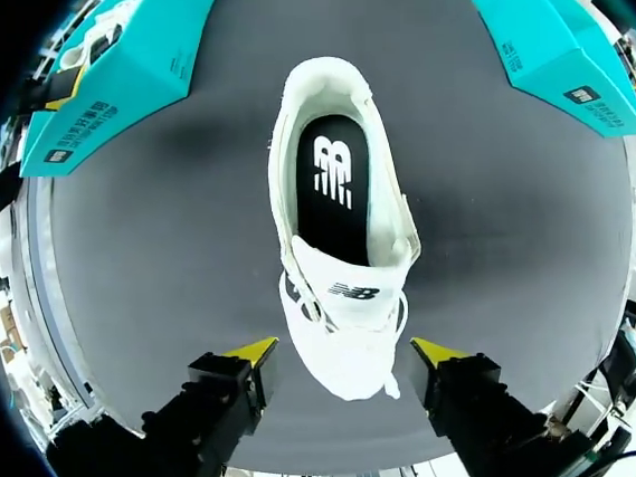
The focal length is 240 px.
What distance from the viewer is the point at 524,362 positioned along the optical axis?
23.2 cm

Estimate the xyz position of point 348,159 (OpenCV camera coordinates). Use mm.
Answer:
(22, -63, 176)

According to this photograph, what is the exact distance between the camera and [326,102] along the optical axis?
14.8 cm

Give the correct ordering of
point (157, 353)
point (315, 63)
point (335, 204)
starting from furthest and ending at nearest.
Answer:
point (157, 353) > point (335, 204) > point (315, 63)

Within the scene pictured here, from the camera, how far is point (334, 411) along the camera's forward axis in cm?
25.6

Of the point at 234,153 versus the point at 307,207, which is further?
the point at 234,153

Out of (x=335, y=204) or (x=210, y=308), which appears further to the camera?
(x=210, y=308)

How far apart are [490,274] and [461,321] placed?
67 millimetres

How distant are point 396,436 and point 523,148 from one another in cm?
46.5

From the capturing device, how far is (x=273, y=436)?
271 millimetres

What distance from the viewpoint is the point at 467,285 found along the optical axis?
225 millimetres

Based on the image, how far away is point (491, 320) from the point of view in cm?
22.8

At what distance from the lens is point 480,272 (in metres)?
0.22

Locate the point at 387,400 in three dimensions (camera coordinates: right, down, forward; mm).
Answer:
(87, 216, 249)

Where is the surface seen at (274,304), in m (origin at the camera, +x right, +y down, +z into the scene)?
(-0.047, 0.069, 0.240)

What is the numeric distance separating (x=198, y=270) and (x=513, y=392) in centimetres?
53.9

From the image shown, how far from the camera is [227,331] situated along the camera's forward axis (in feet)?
0.82

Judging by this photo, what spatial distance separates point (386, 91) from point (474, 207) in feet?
0.52

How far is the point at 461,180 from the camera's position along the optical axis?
21.2 cm

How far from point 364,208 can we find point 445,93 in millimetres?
177

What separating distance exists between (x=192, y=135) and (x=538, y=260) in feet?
1.52

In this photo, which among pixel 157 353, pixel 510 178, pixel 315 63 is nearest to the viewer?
pixel 315 63
